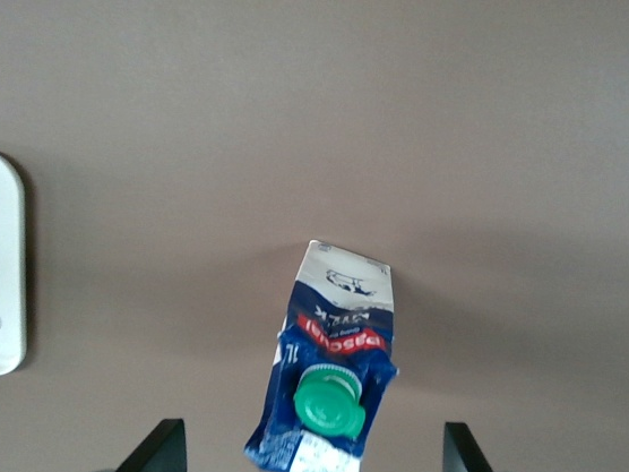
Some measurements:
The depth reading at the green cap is 8.0 in.
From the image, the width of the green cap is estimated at 1.2 in.
